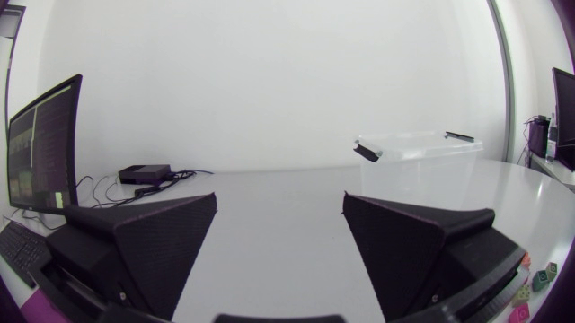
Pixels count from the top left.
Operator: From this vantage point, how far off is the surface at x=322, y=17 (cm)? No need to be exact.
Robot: 69 cm
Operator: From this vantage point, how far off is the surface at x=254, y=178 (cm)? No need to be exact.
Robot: 74 cm
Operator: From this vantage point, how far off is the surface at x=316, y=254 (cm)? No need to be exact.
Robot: 32 cm
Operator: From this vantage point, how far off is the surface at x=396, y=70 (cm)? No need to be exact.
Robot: 71 cm
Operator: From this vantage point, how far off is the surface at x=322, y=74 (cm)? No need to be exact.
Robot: 74 cm
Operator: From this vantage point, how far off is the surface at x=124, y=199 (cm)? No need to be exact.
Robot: 54 cm
